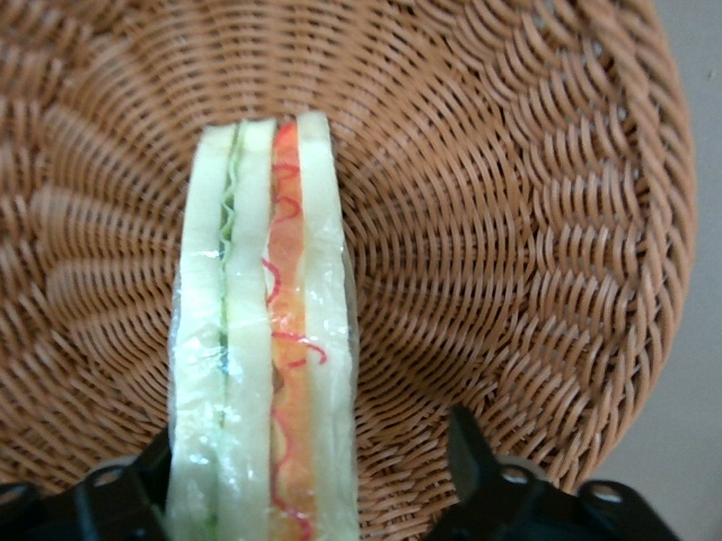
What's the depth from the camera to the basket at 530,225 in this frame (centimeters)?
18.0
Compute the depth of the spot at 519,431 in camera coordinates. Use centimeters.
18.2
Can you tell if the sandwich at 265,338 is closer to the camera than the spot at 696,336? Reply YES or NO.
YES
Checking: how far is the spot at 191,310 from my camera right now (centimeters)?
12.8
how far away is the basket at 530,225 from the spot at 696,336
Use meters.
0.108
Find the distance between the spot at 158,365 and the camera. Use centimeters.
20.7
